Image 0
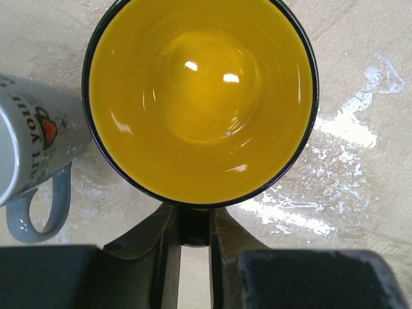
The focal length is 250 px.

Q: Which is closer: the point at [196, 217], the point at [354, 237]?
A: the point at [196, 217]
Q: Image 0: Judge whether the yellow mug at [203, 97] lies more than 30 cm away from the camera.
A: no
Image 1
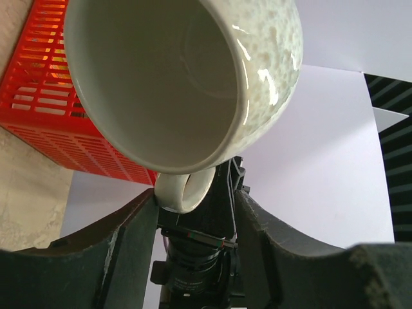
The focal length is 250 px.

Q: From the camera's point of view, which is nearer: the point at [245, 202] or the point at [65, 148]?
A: the point at [245, 202]
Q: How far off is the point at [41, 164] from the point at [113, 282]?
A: 51.3 cm
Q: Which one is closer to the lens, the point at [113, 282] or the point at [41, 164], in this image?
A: the point at [113, 282]
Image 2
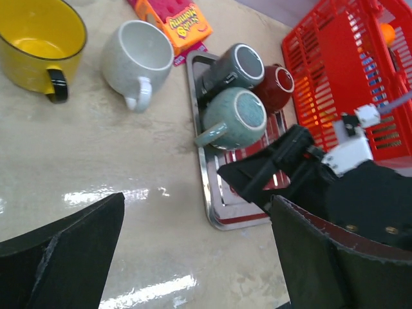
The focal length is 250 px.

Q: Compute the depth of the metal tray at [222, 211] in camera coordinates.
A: 43.7 cm
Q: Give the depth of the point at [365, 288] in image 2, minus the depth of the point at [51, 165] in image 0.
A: -7.5 cm
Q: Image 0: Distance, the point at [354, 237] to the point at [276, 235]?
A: 6.2 cm
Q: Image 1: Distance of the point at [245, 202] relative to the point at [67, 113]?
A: 32.0 cm
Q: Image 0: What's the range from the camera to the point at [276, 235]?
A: 20.3 cm
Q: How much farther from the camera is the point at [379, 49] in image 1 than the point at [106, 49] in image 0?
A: 67.4 cm
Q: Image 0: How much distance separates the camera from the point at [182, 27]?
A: 11.8 cm
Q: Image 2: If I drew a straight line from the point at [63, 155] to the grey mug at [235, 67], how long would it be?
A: 29.8 cm
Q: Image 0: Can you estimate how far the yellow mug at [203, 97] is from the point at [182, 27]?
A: 3.7 cm
